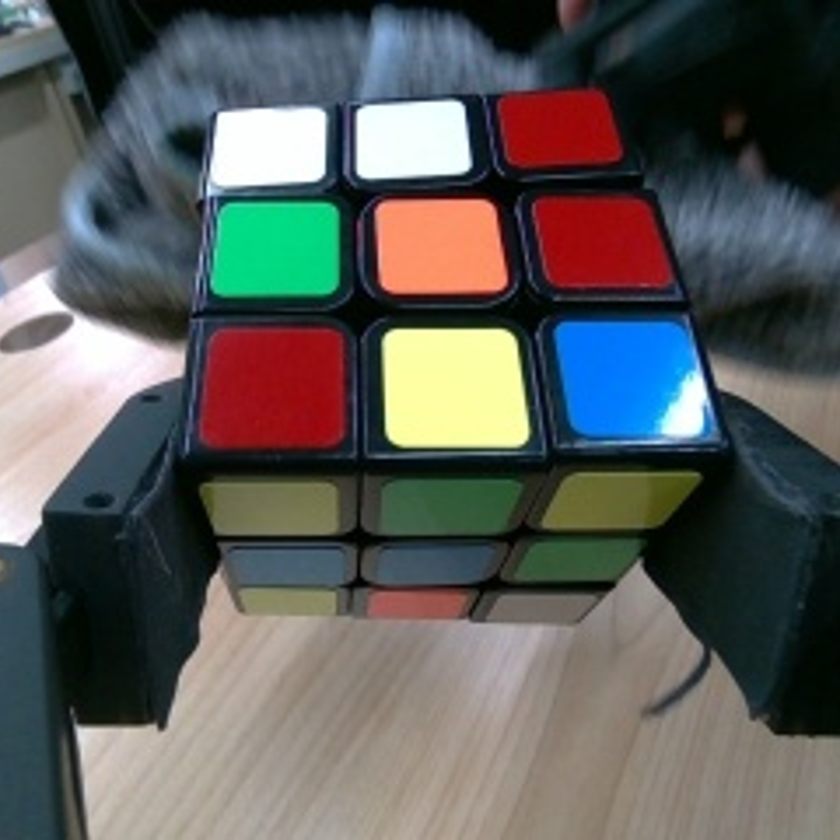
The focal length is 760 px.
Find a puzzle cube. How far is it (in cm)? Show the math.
Location: (453, 432)
Endpoints: (186, 377), (696, 348)
Size in pixels = √((696 - 186)² + (377 - 348)²) = 511 px
Real size ≈ 5.8 cm
Distance from the camera = focal length · real size / size in pixels = 760 · 5.8 / 511 = 8.6 cm
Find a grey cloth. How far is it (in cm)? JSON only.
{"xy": [782, 271], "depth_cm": 14.5}
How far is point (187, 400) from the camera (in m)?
0.085
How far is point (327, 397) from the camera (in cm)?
8.4
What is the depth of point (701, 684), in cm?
19.1
